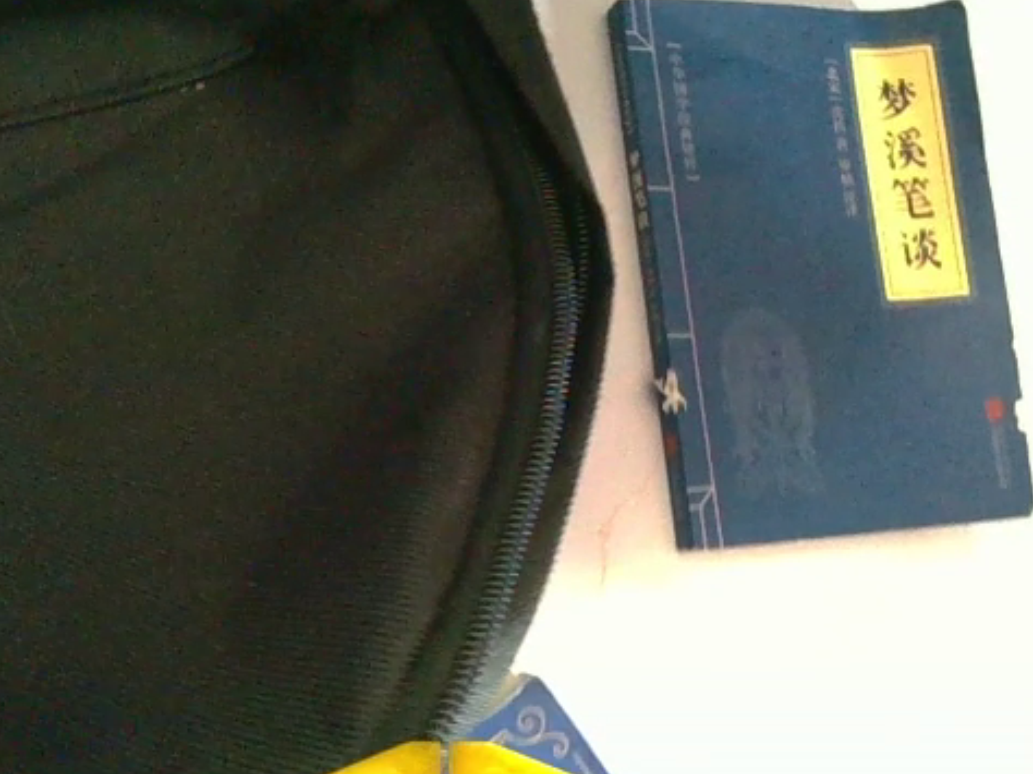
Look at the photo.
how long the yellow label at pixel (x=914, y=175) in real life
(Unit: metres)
Best guess, 0.093 m.
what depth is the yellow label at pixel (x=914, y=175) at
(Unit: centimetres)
It's about 30.0 cm away.
